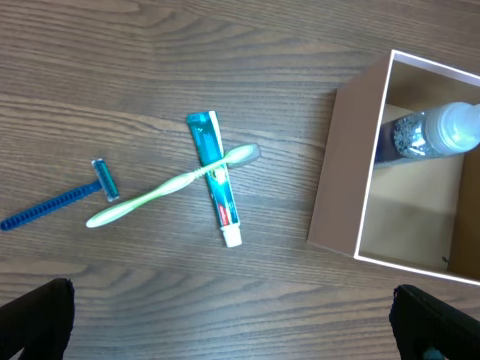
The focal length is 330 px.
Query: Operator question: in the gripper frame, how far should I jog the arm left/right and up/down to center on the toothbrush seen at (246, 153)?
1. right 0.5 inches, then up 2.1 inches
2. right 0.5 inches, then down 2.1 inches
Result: 2
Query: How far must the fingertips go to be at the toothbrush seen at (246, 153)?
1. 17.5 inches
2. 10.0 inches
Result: 2
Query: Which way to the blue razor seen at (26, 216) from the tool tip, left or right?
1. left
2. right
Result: 1
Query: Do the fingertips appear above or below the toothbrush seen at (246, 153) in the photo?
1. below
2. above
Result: 1
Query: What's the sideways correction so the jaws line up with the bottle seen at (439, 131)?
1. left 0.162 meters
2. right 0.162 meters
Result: 2
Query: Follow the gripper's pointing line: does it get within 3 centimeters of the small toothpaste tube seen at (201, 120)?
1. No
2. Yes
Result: 1
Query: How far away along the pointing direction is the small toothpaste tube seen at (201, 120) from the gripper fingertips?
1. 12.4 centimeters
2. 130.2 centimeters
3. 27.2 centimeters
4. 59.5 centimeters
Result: 3
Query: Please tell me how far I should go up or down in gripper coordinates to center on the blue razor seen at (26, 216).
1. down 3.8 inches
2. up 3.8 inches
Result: 1
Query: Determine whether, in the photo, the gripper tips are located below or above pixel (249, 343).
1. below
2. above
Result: 2
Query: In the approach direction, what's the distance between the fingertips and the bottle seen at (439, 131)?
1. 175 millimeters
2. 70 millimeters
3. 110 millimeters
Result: 1
